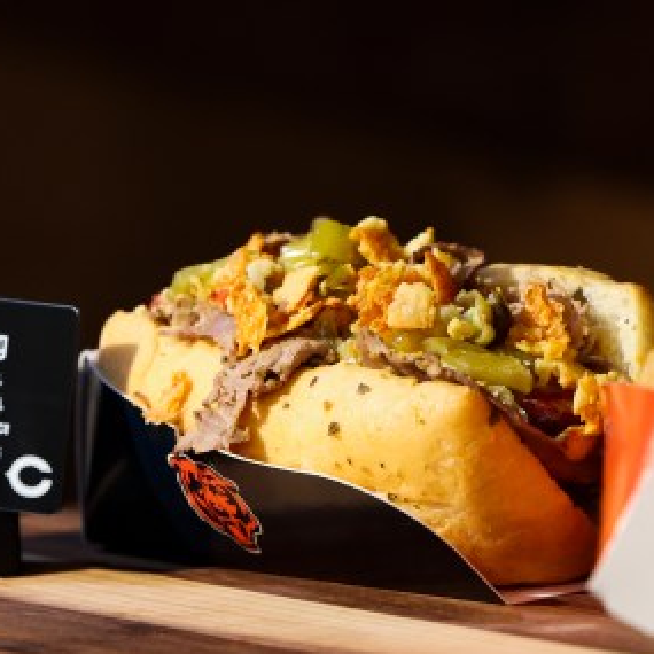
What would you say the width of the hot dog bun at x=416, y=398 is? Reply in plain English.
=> The hot dog bun at x=416, y=398: about 8.3 cm.
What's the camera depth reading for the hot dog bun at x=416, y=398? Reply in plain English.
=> Around 95.6 cm.
